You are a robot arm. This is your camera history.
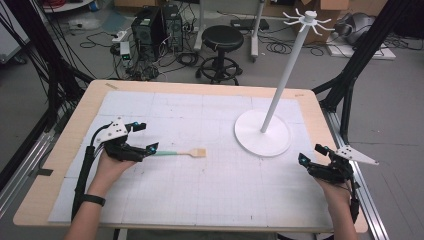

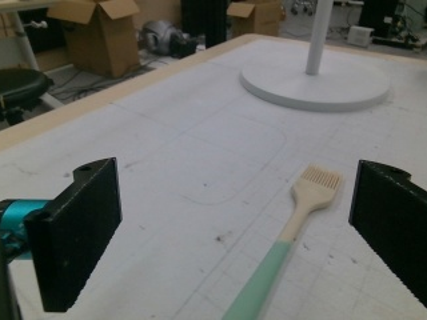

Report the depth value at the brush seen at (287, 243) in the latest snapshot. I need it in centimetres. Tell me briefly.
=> 20.2 cm from the camera.
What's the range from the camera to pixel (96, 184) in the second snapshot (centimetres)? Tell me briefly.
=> Estimated at 8.5 cm.
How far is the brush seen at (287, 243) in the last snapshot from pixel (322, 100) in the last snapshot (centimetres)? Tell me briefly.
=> Roughly 21.9 cm in a straight line.
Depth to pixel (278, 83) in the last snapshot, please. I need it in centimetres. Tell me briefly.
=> Close to 40.3 cm.
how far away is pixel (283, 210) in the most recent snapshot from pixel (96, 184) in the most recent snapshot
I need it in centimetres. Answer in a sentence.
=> I get 17.1 cm.
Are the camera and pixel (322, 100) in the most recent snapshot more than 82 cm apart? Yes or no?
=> no
